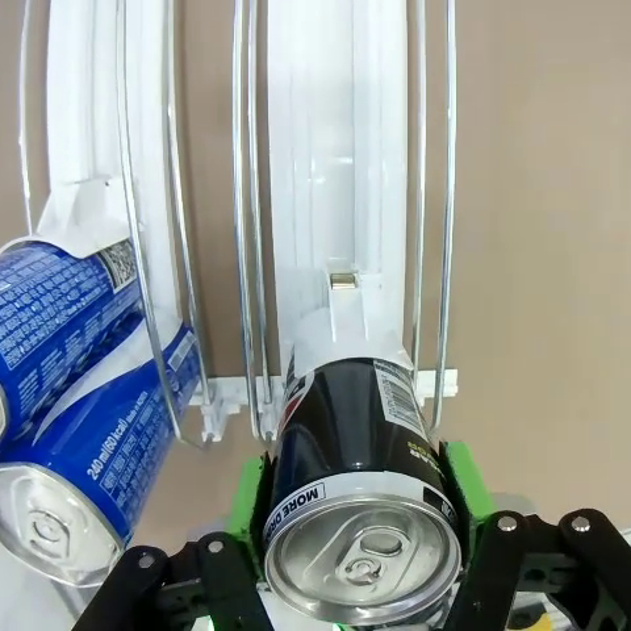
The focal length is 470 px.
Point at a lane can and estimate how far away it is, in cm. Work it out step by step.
Pixel: (360, 544)
Opposite edges: (272, 496), (443, 486)
Size in the image = √((443 - 272)² + (496 - 486)²) = 171 px
Actual size ≈ 4.4 cm
Distance from the camera = focal length · actual size / size in the image = 470 · 4.4 / 171 = 12.1 cm
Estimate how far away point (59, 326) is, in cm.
13.3
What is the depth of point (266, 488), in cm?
13.4
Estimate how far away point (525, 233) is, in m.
0.236
